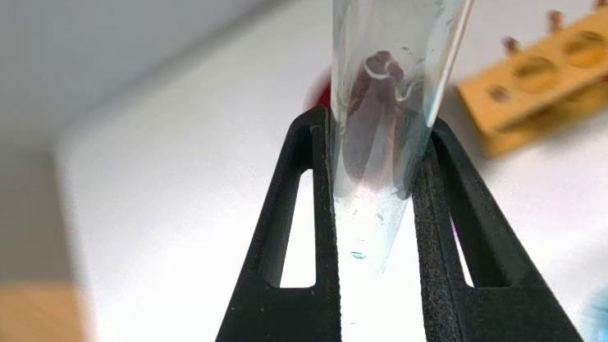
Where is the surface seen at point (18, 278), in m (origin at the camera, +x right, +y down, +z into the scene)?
(-0.488, 0.183, 0.930)

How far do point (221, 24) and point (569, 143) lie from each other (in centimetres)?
32.0

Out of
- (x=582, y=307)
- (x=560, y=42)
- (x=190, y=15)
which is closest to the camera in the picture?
(x=560, y=42)

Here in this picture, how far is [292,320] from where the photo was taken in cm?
7.8

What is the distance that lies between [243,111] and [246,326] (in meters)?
0.414

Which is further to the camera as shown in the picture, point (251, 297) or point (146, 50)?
point (146, 50)

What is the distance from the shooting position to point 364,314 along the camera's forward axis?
0.402 meters

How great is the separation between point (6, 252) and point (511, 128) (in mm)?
761

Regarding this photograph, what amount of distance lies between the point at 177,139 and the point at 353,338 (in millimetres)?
244

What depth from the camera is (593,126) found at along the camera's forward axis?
14.11 inches

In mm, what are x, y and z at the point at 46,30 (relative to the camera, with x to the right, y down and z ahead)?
(-213, -116, 438)

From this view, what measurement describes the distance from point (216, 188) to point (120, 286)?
0.439ft

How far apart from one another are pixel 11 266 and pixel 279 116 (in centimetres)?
64.2

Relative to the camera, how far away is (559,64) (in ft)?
0.957

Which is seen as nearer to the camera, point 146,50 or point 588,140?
point 588,140

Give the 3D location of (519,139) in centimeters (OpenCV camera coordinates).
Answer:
(15.2, -2.3, 36.6)

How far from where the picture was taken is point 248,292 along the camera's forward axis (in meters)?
0.083

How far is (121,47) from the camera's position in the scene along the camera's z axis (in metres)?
0.485

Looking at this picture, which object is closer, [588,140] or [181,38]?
[588,140]

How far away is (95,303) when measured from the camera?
0.516 meters

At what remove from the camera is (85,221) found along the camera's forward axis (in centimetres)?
53.8

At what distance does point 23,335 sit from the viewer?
5.609ft

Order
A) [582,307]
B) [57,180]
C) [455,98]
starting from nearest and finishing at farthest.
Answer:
[582,307] < [455,98] < [57,180]
